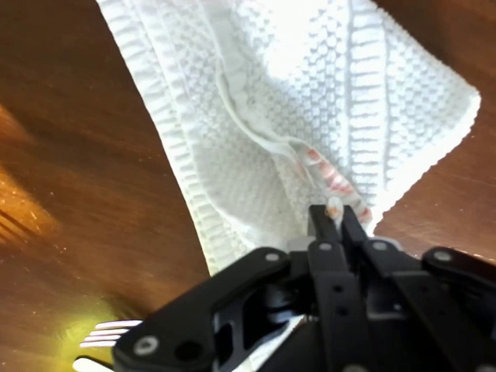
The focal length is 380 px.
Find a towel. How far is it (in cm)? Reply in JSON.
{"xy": [250, 170], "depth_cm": 18.3}
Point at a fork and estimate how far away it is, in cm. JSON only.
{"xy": [108, 331], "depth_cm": 23.4}
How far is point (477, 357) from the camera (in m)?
0.072
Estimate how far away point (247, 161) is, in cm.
18.3
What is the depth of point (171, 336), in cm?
8.7
